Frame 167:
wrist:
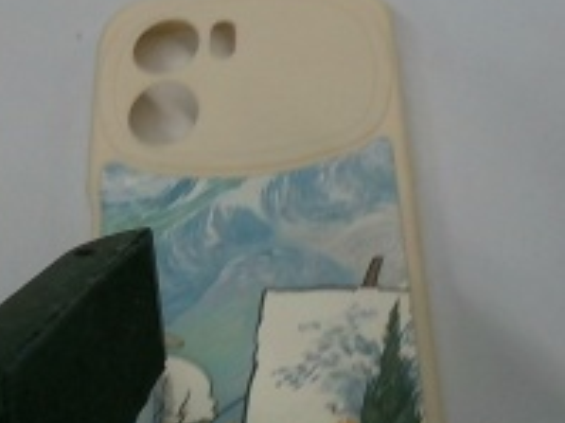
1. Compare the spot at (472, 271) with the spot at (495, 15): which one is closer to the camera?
the spot at (472, 271)
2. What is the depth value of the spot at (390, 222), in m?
0.158 meters
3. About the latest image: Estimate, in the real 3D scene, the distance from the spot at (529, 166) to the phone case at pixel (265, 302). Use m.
0.080 meters
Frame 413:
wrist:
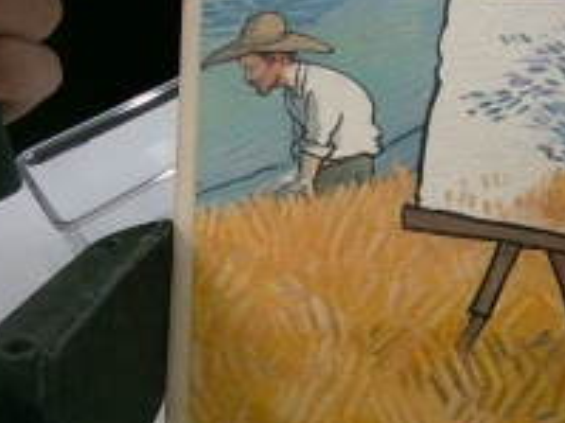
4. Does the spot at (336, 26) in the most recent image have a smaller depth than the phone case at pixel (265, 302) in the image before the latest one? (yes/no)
yes
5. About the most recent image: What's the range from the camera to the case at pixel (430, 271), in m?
0.082 meters
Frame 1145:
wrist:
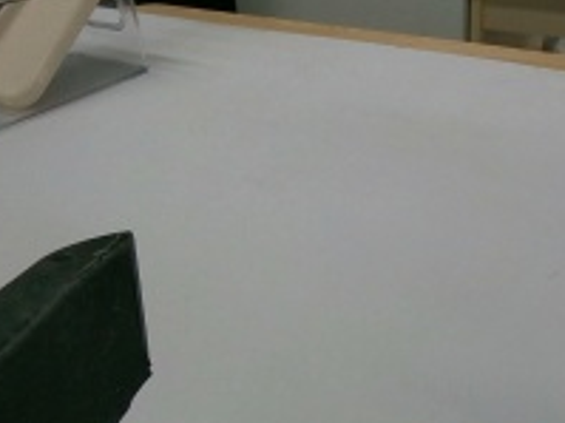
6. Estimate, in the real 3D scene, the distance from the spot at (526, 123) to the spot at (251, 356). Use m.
0.220 meters
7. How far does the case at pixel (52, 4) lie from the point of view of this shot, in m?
0.424 meters
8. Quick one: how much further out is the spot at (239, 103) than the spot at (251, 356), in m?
0.195 meters
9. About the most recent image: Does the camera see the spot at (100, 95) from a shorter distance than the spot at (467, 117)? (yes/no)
no
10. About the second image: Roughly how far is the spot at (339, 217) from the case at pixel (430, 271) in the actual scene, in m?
0.014 meters
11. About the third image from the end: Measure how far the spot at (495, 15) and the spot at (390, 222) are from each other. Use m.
0.076 meters
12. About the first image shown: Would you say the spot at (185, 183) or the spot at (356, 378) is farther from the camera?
the spot at (185, 183)
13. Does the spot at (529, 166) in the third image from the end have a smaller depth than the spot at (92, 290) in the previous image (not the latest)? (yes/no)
no
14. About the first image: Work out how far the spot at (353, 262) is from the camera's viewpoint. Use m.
0.153 meters
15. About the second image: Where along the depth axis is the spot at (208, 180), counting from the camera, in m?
0.088 meters
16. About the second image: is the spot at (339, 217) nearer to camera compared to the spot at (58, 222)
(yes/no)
yes
